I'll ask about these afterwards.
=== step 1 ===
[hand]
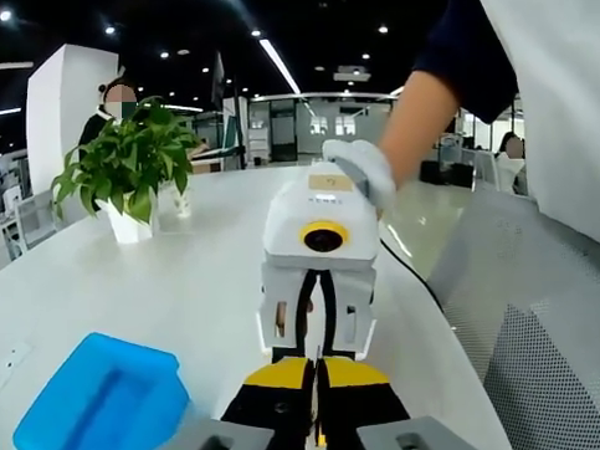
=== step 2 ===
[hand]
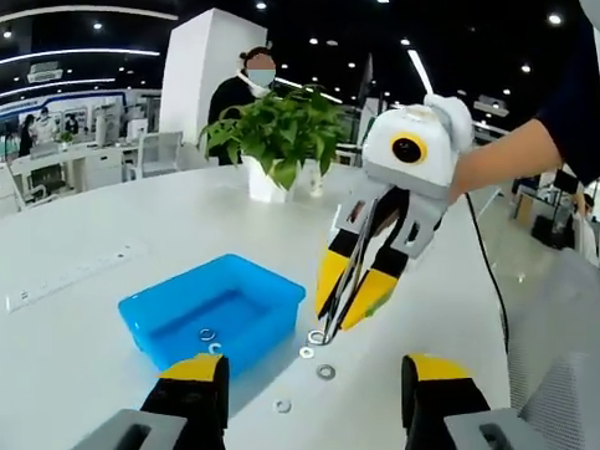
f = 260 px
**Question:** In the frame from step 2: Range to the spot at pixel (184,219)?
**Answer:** 55.6 cm

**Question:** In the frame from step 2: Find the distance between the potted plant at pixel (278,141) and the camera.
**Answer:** 61.9 cm

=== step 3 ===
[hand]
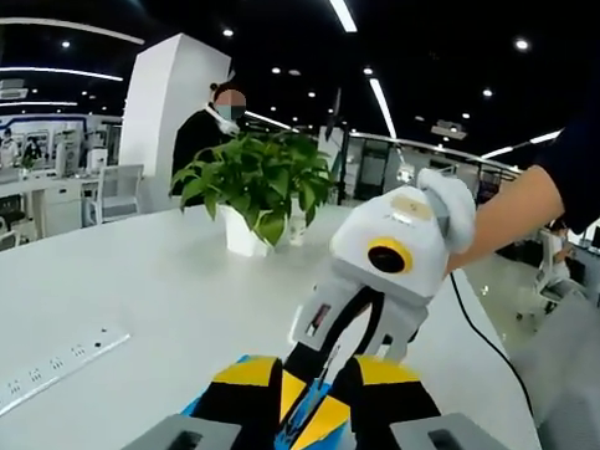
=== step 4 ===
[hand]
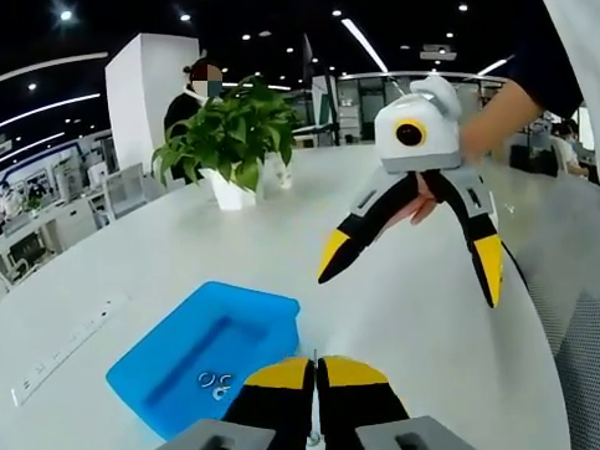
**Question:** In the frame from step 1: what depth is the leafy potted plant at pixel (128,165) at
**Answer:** 40.7 cm

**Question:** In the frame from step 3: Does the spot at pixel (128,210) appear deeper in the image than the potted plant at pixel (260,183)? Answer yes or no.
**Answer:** Yes

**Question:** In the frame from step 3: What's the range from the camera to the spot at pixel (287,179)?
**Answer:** 51.6 cm

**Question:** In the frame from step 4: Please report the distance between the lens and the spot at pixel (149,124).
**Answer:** 254.5 cm

